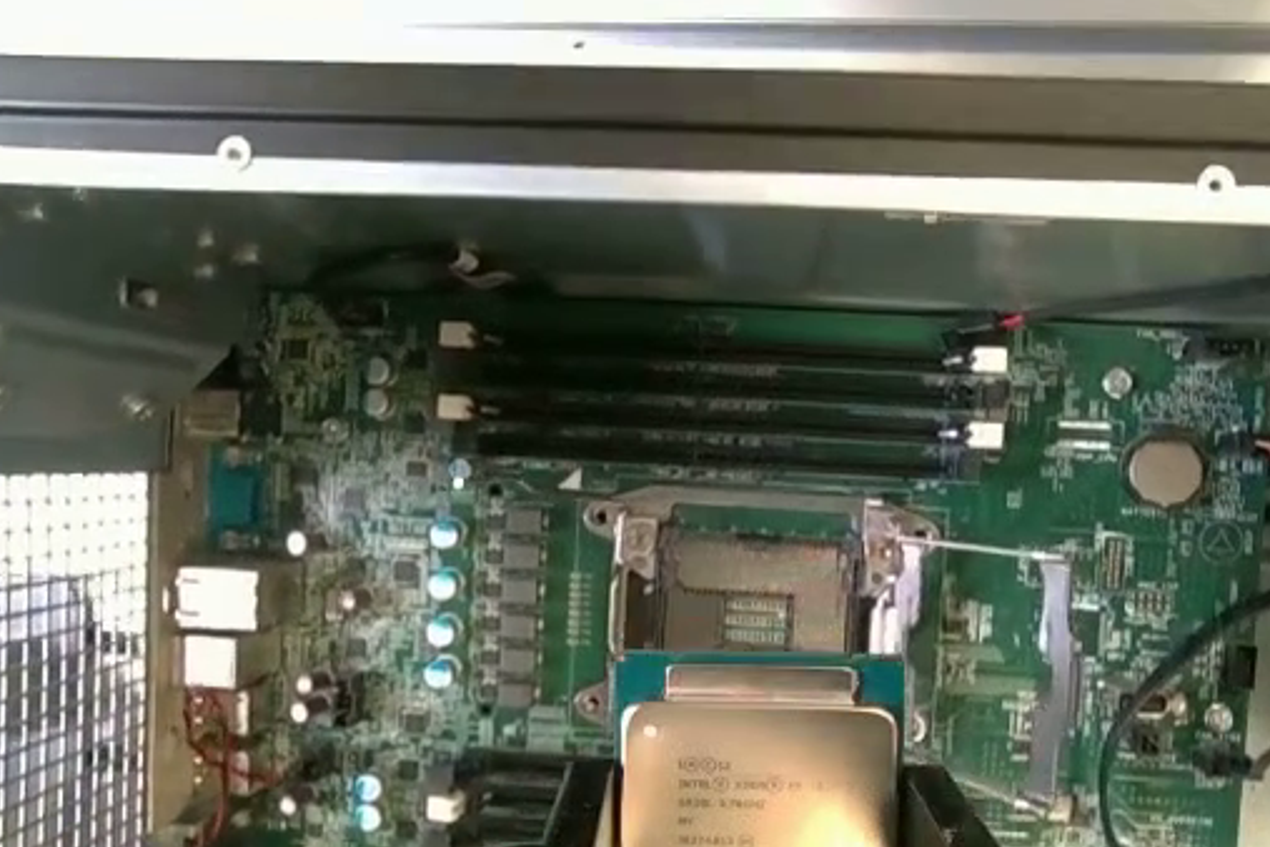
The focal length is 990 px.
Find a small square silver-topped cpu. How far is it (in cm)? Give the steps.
Pixel: (760, 808)
Edges: (622, 818), (892, 827)
Apparent size = √((892 − 622)² + (827 − 818)²) = 270 px
Actual size ≈ 3.8 cm
Distance from the camera = focal length × actual size / apparent size = 990 × 3.8 / 270 = 13.9 cm
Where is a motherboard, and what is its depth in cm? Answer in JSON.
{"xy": [492, 507], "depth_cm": 29.7}
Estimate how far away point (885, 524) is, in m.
0.285
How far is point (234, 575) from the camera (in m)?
0.274
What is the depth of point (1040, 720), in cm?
28.9
